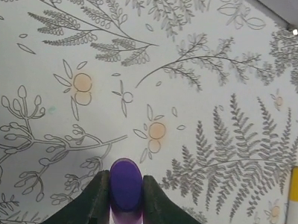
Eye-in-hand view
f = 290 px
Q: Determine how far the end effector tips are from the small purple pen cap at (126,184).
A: 23 millimeters
